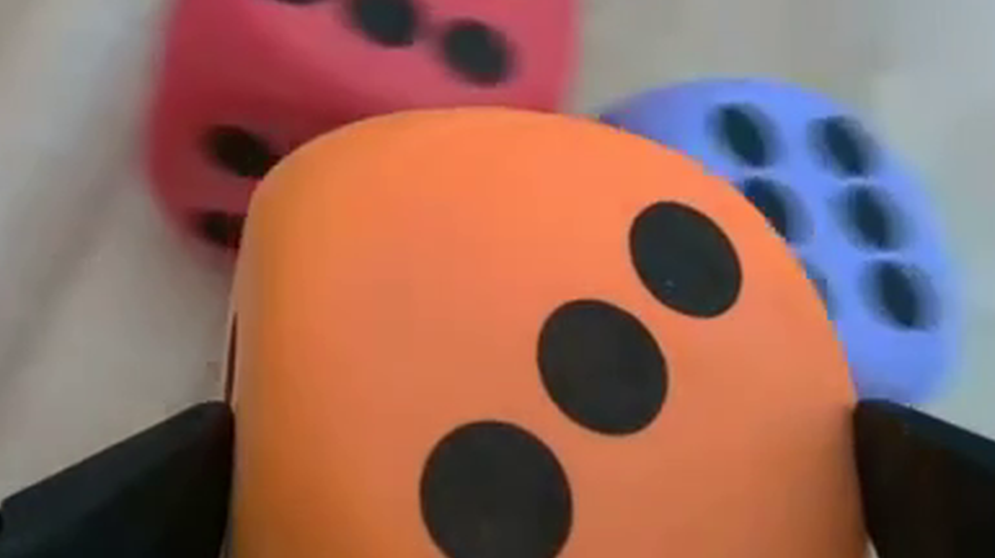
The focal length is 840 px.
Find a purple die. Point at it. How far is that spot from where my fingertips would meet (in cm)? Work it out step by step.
Where the fingertips would meet: pixel (542, 439), depth ≈ 10.9 cm
Purple die: pixel (768, 133), depth ≈ 18.5 cm
Ahead = object depth − fingertip depth = 18.5 − 10.9 = 7.6 cm
Right of the fingertips ≈ 5.8 cm
Down from the fingertips ≈ -5.5 cm
Total distance = √(ahead² + right² + down²) = √(7.6² + 5.8² + (-5.5)²) = 11.0 cm
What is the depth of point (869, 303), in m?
0.17
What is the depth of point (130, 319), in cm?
20.1
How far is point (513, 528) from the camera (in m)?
0.09
